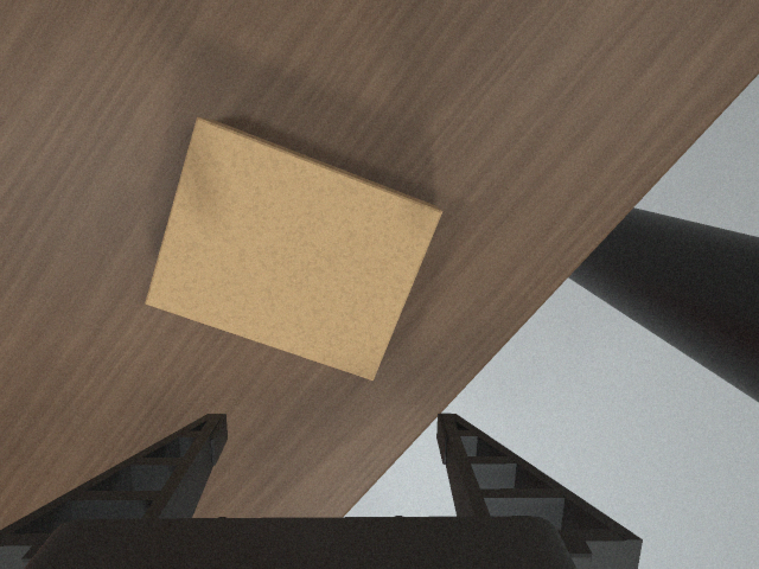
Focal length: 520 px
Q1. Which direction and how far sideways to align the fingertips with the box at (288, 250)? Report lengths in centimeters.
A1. Estimate: 1.8 centimetres left.

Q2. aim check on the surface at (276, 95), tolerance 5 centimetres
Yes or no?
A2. No

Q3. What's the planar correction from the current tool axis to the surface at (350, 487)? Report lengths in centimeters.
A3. 0.3 centimetres right and 7.1 centimetres down.

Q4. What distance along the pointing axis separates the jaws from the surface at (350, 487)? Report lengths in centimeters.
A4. About 6.4 centimetres.

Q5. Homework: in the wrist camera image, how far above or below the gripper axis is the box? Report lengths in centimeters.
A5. Should be 5.0 centimetres up.

